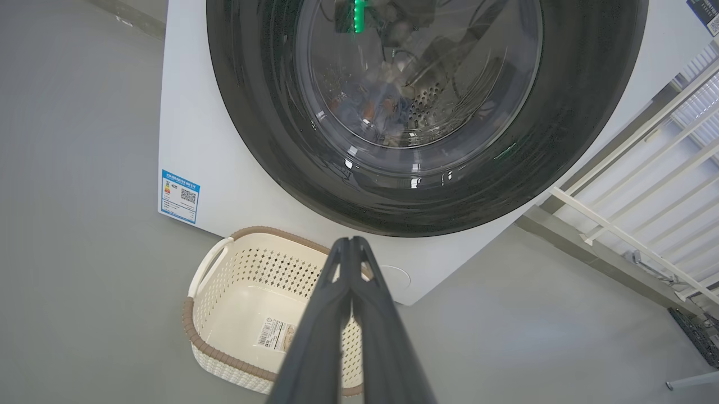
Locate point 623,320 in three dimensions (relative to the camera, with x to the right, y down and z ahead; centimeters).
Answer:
(115.1, 54.2, 111.6)

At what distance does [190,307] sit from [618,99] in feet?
1.773

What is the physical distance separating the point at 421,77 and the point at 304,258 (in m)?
0.347

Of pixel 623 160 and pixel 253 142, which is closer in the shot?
pixel 253 142

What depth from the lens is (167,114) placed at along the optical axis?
37.4cm

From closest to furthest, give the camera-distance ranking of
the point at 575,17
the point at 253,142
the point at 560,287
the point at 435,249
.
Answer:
the point at 575,17 → the point at 253,142 → the point at 435,249 → the point at 560,287

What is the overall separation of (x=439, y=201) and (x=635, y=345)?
1.296 metres

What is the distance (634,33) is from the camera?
246 millimetres

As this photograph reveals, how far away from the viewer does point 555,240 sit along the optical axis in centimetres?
134.2

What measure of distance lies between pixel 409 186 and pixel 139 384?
448mm

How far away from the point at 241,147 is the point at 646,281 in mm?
2090

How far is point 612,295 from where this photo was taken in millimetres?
1241

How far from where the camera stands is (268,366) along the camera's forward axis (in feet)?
1.389

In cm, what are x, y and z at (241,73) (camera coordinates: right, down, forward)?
(-13.2, -13.9, 30.7)

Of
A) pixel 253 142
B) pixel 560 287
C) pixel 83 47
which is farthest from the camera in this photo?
pixel 560 287

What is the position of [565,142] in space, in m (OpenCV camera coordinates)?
(0.245, -0.062, 0.313)

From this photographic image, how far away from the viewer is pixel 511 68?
1.048 ft

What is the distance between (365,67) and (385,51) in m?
0.031

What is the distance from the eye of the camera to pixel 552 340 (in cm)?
80.4

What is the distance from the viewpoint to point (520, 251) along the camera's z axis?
44.65 inches

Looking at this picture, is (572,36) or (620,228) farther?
(620,228)

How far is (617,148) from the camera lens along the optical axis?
3.786ft
